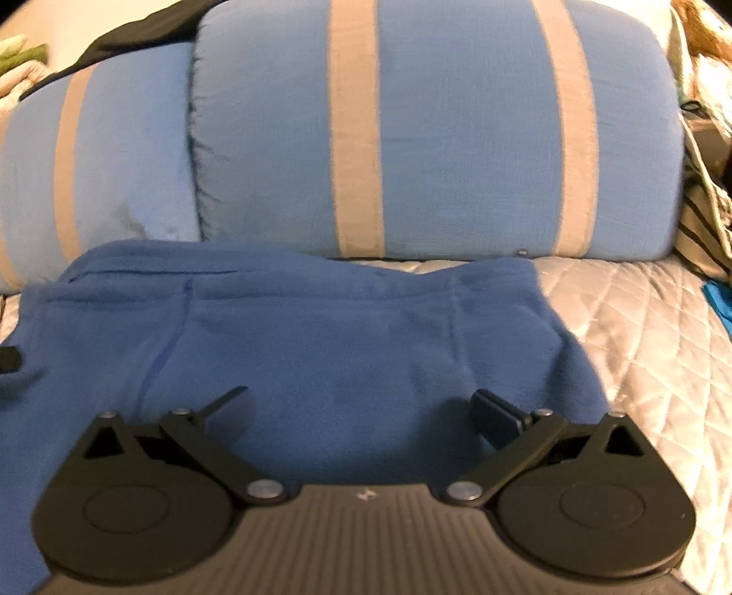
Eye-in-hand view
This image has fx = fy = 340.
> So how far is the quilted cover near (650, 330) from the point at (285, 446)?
about 29.1 centimetres
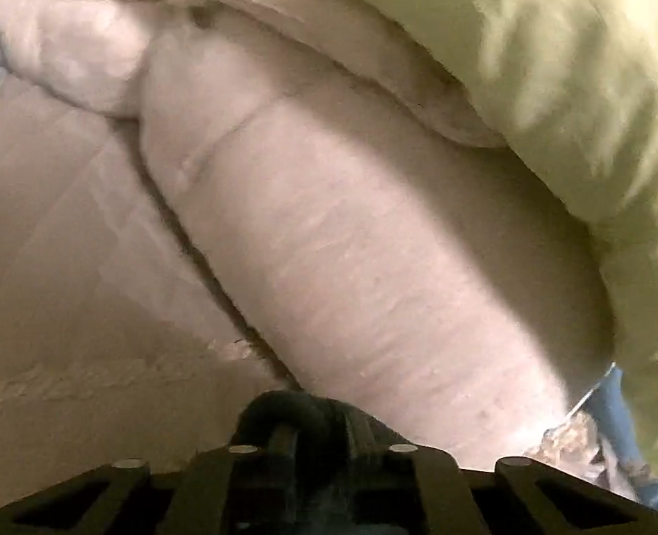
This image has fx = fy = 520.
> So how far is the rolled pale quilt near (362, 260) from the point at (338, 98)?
about 7.8 centimetres
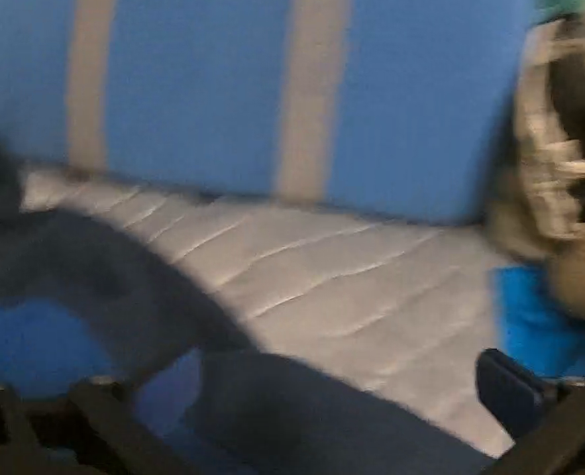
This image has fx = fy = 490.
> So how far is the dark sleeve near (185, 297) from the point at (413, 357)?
about 15.8 centimetres
